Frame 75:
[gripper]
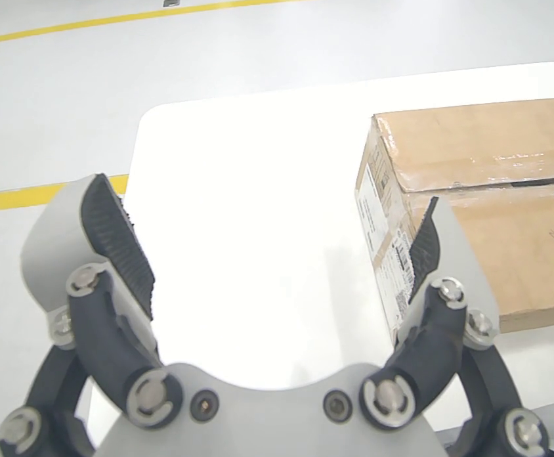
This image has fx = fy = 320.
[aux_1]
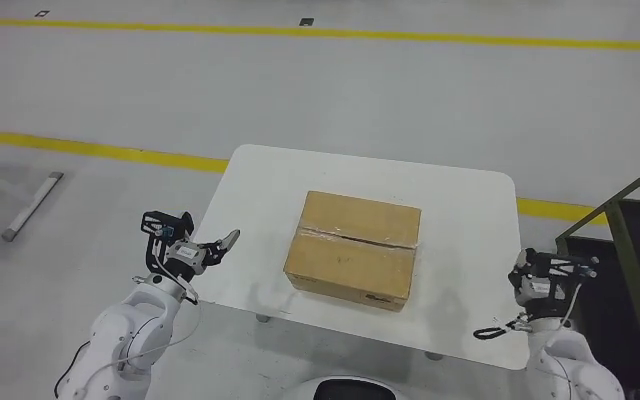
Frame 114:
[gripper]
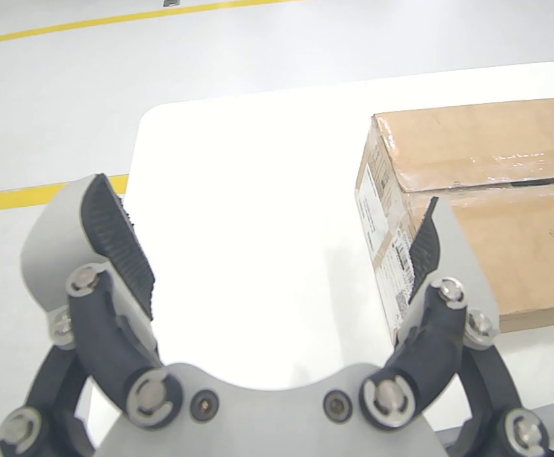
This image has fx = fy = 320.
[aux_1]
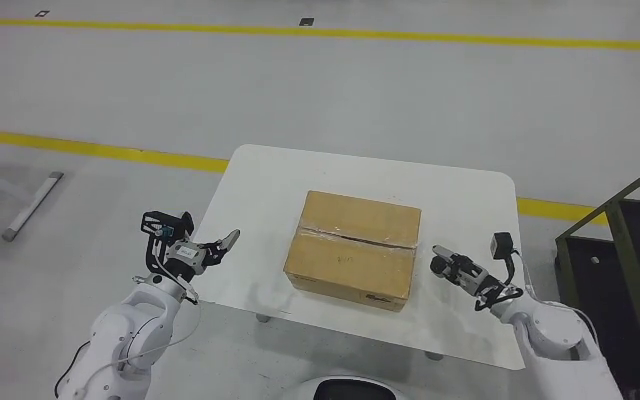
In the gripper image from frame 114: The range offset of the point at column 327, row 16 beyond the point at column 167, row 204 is 135 centimeters.
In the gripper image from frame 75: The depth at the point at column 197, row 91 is 153 centimeters.
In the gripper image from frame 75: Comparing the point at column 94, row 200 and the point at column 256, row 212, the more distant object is the point at column 256, row 212.
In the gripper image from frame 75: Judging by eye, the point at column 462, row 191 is 31 centimeters from the camera.
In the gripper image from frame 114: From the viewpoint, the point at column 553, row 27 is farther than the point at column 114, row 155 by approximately 43 centimeters.
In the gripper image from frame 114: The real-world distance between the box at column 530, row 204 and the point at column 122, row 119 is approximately 161 centimeters.
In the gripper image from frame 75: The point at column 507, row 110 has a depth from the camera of 36 centimeters.
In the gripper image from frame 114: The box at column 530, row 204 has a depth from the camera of 30 centimeters.
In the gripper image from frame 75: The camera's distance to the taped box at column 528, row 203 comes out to 30 centimeters.
